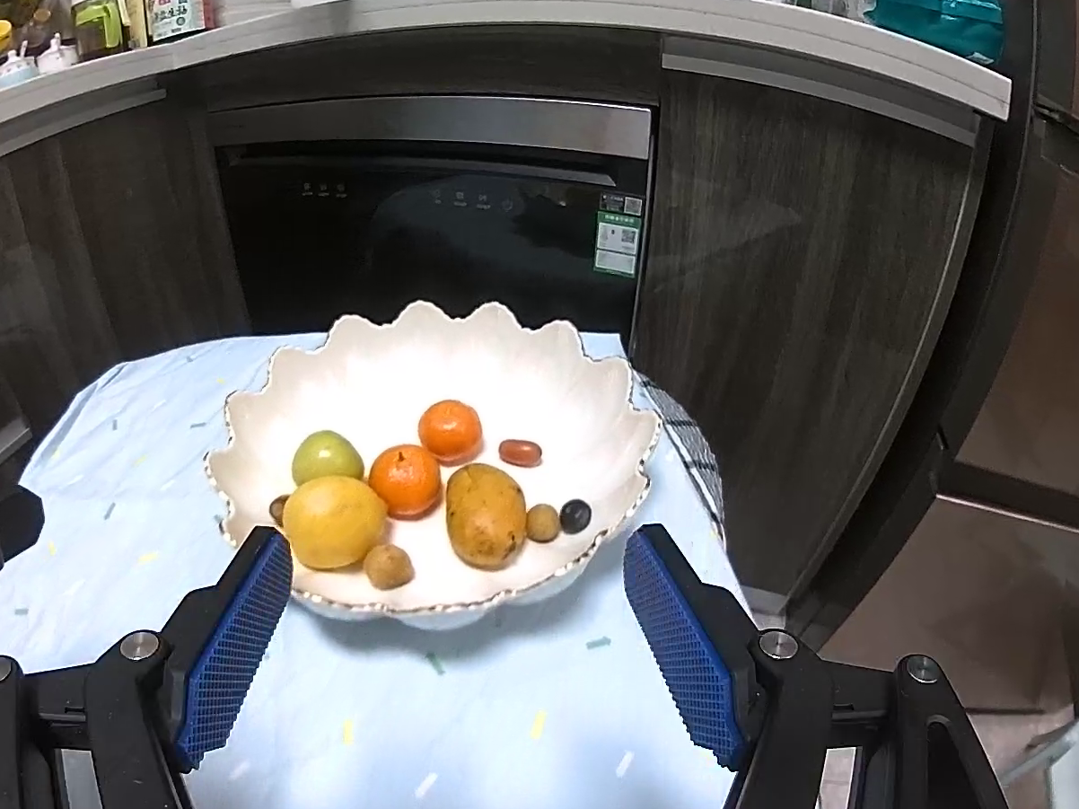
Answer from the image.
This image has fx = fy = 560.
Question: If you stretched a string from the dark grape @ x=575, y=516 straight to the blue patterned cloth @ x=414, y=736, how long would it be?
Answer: 159 millimetres.

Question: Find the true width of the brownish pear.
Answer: 47 millimetres.

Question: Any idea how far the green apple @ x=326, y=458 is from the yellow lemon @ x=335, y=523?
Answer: 58 millimetres.

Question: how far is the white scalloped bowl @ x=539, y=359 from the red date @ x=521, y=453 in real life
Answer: 81 millimetres.

